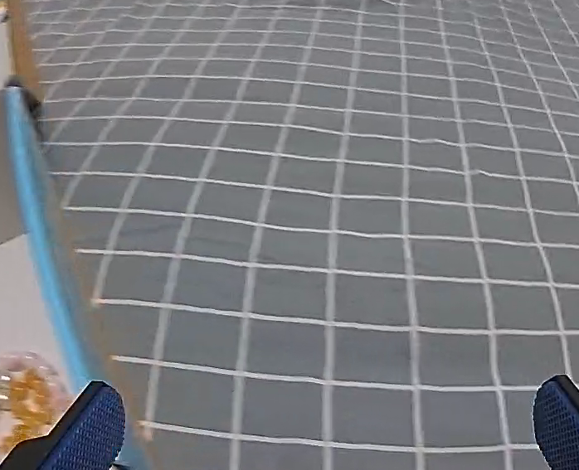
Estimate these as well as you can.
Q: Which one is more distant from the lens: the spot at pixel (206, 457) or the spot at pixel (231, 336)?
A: spot at pixel (231, 336)
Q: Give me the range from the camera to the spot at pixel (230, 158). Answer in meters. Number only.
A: 0.39
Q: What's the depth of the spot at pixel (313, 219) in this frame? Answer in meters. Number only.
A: 0.35
